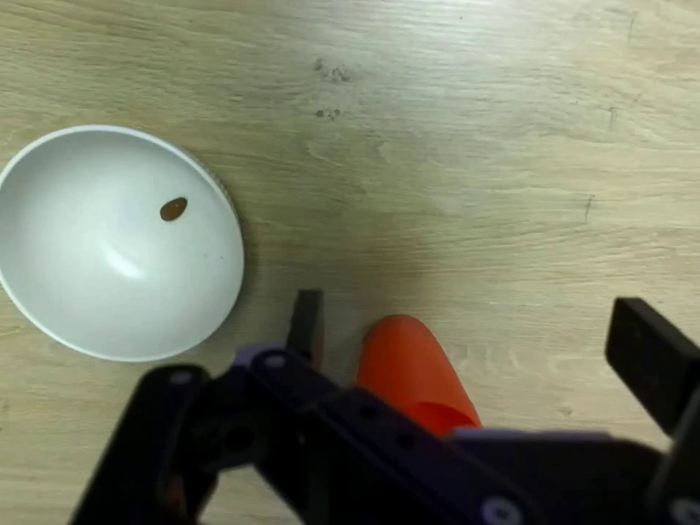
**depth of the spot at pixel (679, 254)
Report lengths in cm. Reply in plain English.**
The spot at pixel (679, 254) lies at roughly 40.1 cm from the camera.

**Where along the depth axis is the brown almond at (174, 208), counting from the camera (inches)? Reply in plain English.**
The brown almond at (174, 208) appears at a camera distance of 15.0 in.

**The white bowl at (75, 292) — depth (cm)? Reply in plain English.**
Relative to the camera, the white bowl at (75, 292) sits at a depth of 36.9 cm.

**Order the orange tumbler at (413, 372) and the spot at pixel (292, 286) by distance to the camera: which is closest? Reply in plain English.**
The orange tumbler at (413, 372) and the spot at pixel (292, 286) differ in depth, and the closer of them is the orange tumbler at (413, 372).

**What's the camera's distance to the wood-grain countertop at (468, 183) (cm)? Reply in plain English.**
The camera sees the wood-grain countertop at (468, 183) at a depth of 38.2 cm.

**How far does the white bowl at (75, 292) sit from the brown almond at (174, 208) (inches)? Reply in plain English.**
Between the brown almond at (174, 208) and the white bowl at (75, 292), the distance is 3.4 in.

